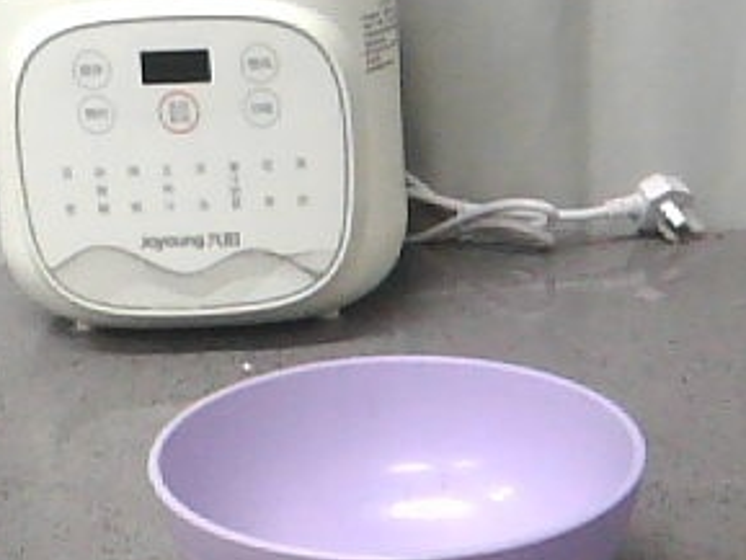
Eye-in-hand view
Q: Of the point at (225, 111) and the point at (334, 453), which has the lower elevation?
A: the point at (334, 453)
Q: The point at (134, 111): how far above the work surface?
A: around 114 millimetres
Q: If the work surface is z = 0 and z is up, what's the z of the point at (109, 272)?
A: around 42 millimetres
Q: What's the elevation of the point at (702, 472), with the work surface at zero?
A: around 0 millimetres
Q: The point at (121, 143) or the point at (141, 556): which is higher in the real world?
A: the point at (121, 143)
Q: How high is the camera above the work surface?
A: around 198 millimetres
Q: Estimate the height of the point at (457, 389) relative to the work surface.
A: around 50 millimetres
